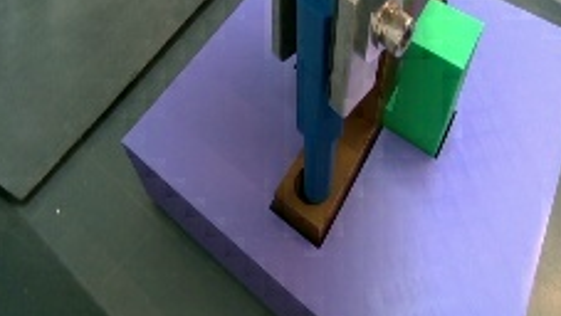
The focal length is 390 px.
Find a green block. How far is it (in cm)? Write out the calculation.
Location: (433, 72)
Edges: (402, 66), (460, 86)
Size in pixels = √((460 - 402)² + (86 - 66)²) = 61 px
True size ≈ 3.0 cm
Depth = focal length · true size / size in pixels = 390 · 3.0 / 61 = 19.2 cm
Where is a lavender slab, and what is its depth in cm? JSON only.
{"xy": [416, 292], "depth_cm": 19.3}
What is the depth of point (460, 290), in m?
0.193
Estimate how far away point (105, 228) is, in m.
0.274
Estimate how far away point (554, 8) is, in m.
0.366
